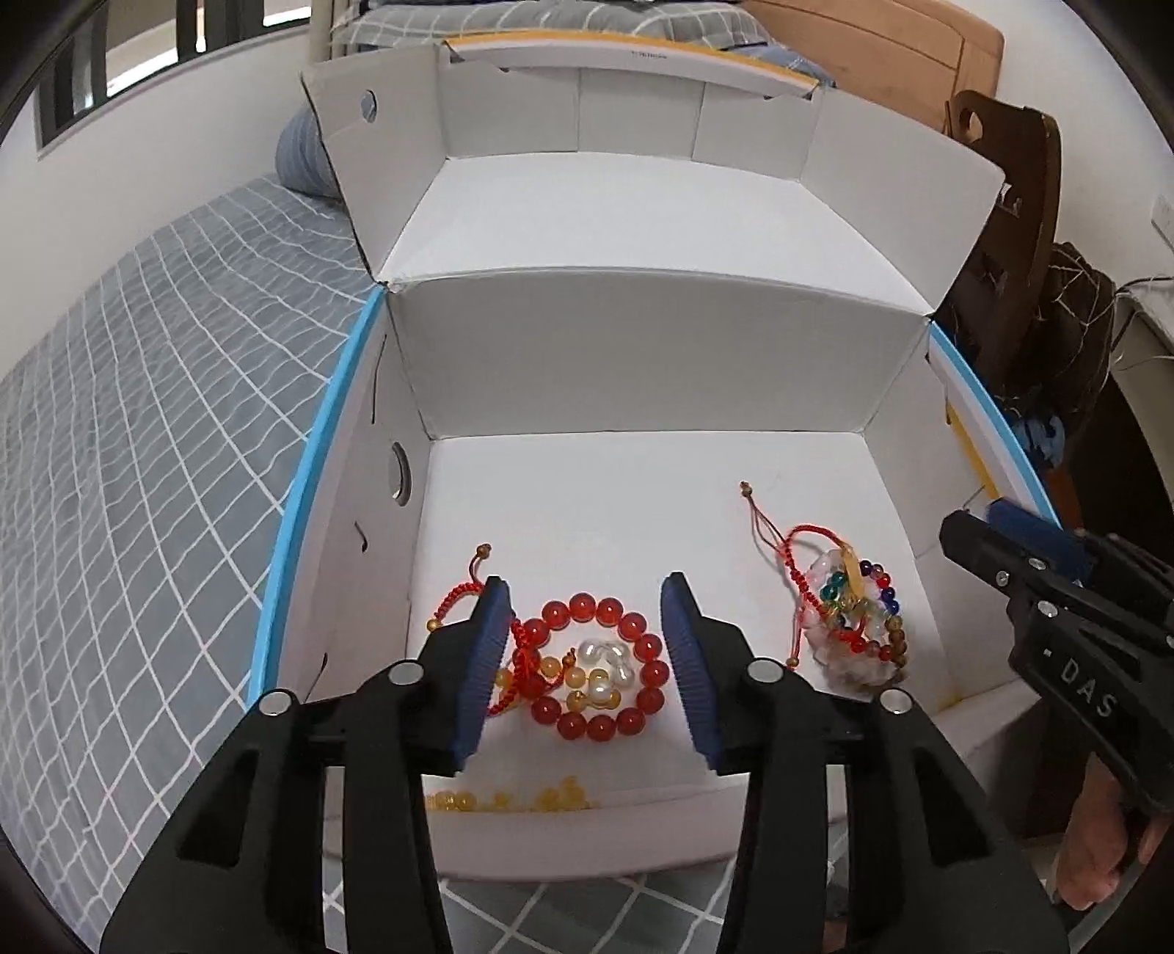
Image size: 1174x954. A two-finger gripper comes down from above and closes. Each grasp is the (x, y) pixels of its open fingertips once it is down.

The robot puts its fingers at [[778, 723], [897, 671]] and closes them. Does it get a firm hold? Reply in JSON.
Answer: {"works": false, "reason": "finger_hits_object"}

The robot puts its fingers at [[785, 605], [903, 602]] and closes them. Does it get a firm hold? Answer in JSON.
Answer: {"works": true}

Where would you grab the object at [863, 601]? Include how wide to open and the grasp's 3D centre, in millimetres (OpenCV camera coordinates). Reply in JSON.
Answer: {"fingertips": [[787, 619], [897, 585]], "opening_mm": 90, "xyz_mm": [154, 69, 225]}

